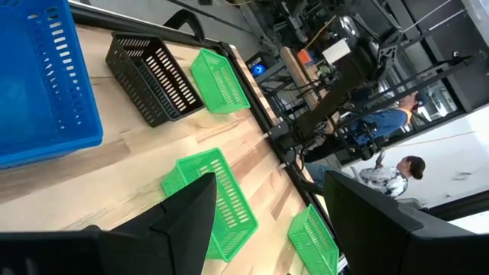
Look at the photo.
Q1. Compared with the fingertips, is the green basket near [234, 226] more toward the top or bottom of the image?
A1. Bottom.

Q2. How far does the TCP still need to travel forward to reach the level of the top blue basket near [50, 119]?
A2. 0.170 m.

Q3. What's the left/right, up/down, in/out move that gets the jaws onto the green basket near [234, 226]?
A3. 0.032 m to the left, 0.230 m down, 0.254 m forward.

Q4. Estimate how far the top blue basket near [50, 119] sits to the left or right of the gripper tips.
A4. 0.233 m to the left.

